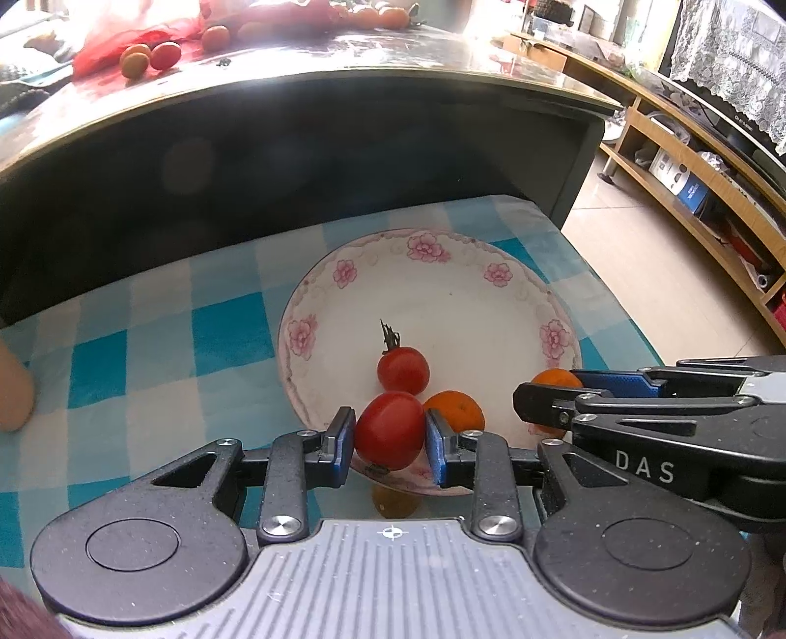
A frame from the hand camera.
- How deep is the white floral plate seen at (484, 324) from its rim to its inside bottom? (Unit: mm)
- 28 millimeters
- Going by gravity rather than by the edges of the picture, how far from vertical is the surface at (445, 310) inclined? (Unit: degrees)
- 88 degrees
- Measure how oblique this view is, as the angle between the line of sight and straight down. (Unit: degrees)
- 35 degrees
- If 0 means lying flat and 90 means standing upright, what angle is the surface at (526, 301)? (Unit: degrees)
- 48 degrees
